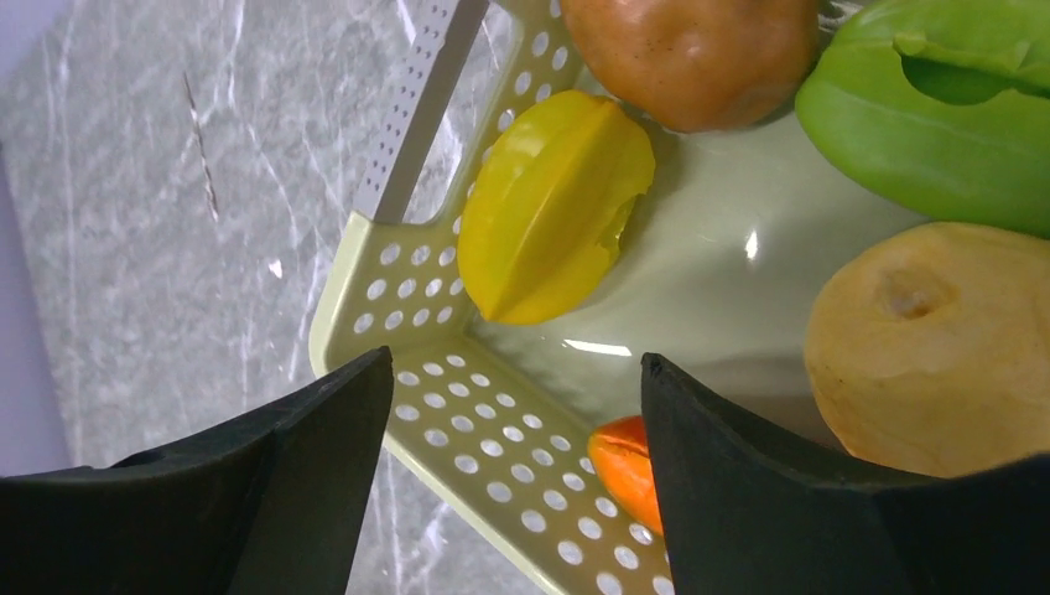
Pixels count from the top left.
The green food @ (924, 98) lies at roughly 14 centimetres from the camera.
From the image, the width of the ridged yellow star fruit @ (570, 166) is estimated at 6 centimetres.
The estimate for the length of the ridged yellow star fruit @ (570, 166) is 9 centimetres.
